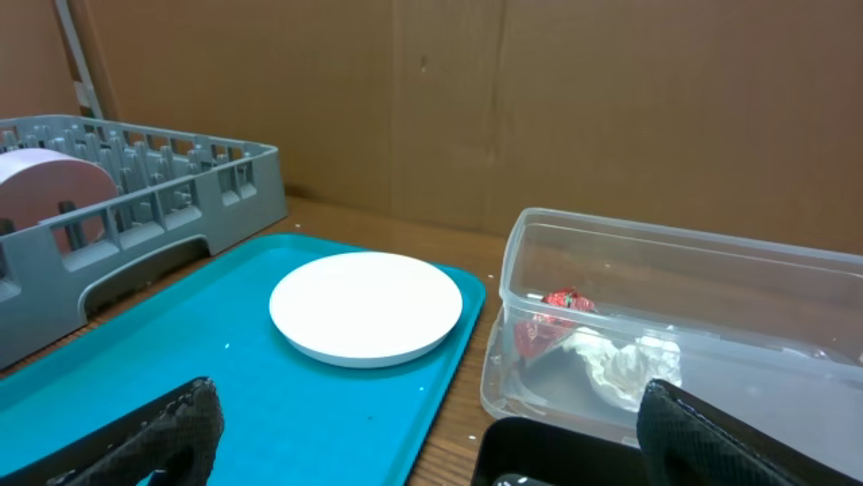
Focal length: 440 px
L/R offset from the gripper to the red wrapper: 8 cm right.
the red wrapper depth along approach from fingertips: 18 cm.
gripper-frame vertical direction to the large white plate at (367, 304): Down.
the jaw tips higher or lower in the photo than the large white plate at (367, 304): Lower.
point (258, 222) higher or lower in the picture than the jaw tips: Higher.
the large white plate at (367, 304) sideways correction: 6 cm left.
